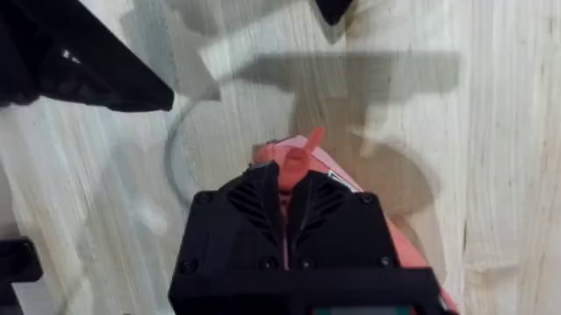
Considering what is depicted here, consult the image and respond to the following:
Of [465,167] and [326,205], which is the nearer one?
[326,205]

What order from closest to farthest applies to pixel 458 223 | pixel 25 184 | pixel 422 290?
pixel 422 290, pixel 458 223, pixel 25 184

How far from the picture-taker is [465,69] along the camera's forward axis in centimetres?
24.3

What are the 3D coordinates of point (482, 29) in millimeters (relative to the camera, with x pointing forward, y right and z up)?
(235, 145, 91)

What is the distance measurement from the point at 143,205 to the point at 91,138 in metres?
0.074

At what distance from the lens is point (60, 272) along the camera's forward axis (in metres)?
0.324

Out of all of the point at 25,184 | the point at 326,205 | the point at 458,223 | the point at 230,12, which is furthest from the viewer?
the point at 25,184

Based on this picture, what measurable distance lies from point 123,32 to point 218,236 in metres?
0.201

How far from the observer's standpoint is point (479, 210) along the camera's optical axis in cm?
27.1

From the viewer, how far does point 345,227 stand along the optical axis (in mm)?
147

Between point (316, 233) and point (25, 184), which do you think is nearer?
point (316, 233)

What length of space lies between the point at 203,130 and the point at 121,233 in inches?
5.27

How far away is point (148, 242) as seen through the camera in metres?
0.306

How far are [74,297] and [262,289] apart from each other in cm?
31.7

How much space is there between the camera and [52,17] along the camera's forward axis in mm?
125

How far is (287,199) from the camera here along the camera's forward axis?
18.3 centimetres

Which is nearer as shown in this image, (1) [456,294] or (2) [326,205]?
(2) [326,205]

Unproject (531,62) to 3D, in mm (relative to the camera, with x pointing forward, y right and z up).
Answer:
(238, 183, 67)

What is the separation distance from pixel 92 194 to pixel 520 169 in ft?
1.220

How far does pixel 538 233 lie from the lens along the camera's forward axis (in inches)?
10.74

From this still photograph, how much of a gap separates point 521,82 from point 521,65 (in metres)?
0.013

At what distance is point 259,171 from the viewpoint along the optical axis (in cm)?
18.4

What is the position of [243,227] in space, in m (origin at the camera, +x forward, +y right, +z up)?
(0.147, -0.019, -0.034)
